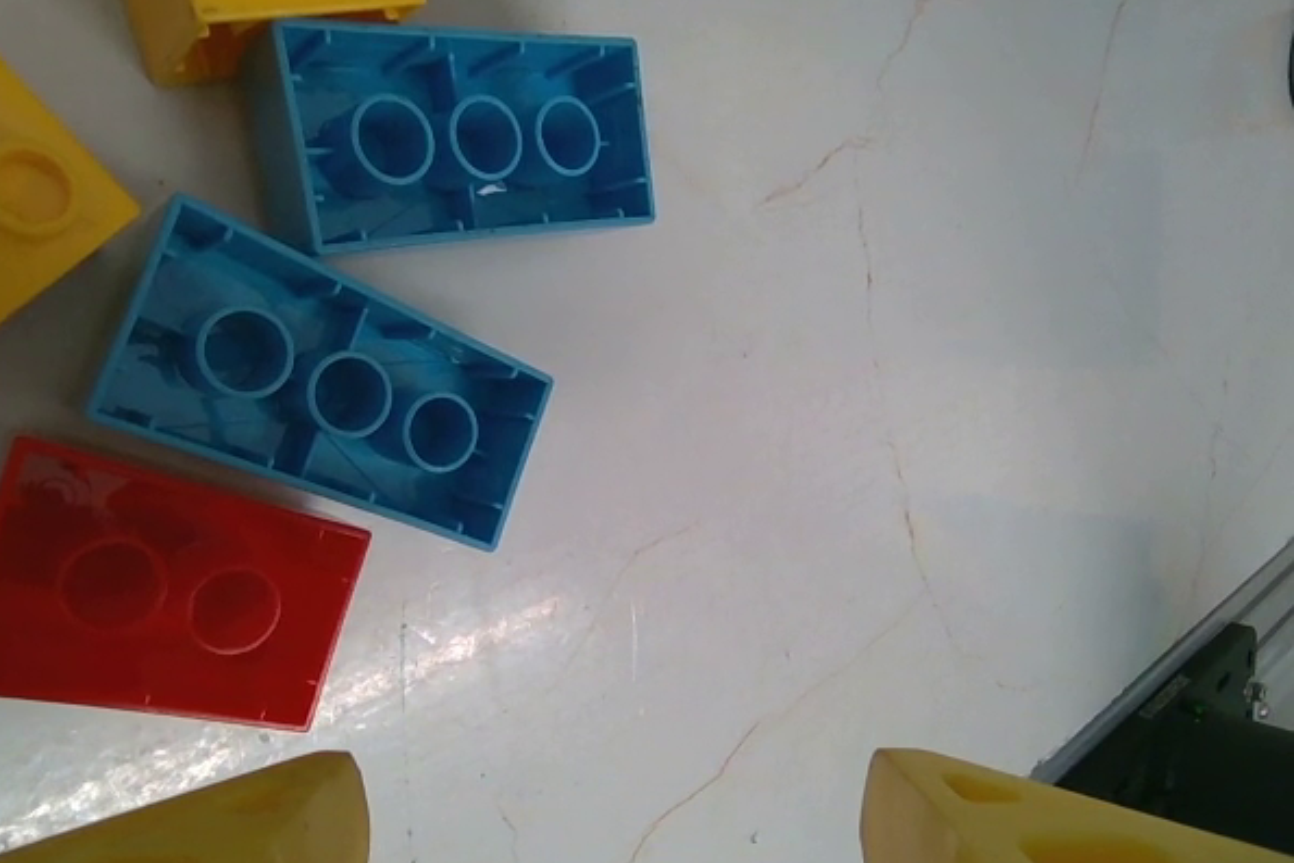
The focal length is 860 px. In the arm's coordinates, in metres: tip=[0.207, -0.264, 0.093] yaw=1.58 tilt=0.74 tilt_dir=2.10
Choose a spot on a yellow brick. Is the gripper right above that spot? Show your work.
Yellow brick: pixel (11, 205)
Going straight down, the gripper lands at: (347, 638)
Gap right in the image ~ -0.048 m
Gap up in the image ~ 0.063 m
Image right, in the arm's axes = (cos(yaw), sin(yaw)) = (cos(1.58), sin(1.58)) = (-0.009, 1.000)
Image up, in the arm's axes = (-sin(yaw), cos(yaw)) = (-1.000, -0.009)
Move = gap right * image right + gap up * image up = -0.048 * (-0.009, 1.000) + 0.063 * (-1.000, -0.009) = (-0.063, -0.049) m
New position = tip + move = (0.207, -0.264) + (-0.063, -0.049) = (0.144, -0.313) m
Length of the move = sqrt((-0.063)**2 + (-0.049)**2) = 0.080 m
Lined up (within 0.02 m)? 0.080 >= 0.02, so no
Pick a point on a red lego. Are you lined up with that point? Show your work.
Red lego: pixel (127, 588)
Going straight down, the gripper lands at: (347, 638)
Gap right in the image ~ -0.038 m
Gap up in the image ~ 0.018 m
Image right, in the arm's axes = (cos(yaw), sin(yaw)) = (cos(1.58), sin(1.58)) = (-0.009, 1.000)
Image up, in the arm's axes = (-sin(yaw), cos(yaw)) = (-1.000, -0.009)
Move = gap right * image right + gap up * image up = -0.038 * (-0.009, 1.000) + 0.018 * (-1.000, -0.009) = (-0.018, -0.038) m
New position = tip + move = (0.207, -0.264) + (-0.018, -0.038) = (0.189, -0.302) m
Length of the move = sqrt((-0.018)**2 + (-0.038)**2) = 0.042 m
Lined up (within 0.02 m)? 0.042 >= 0.02, so no
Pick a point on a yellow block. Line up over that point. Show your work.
Yellow block: pixel (198, 9)
Going straight down, the gripper lands at: (347, 638)
Gap right in the image ~ -0.027 m
Gap up in the image ~ 0.090 m
Image right, in the arm's axes = (cos(yaw), sin(yaw)) = (cos(1.58), sin(1.58)) = (-0.009, 1.000)
Image up, in the arm's axes = (-sin(yaw), cos(yaw)) = (-1.000, -0.009)
Move = gap right * image right + gap up * image up = -0.027 * (-0.009, 1.000) + 0.090 * (-1.000, -0.009) = (-0.090, -0.028) m
New position = tip + move = (0.207, -0.264) + (-0.090, -0.028) = (0.117, -0.292) m
Length of the move = sqrt((-0.090)**2 + (-0.028)**2) = 0.094 m
Lined up to begin with (within 0.02 m)? 0.094 >= 0.02, so no
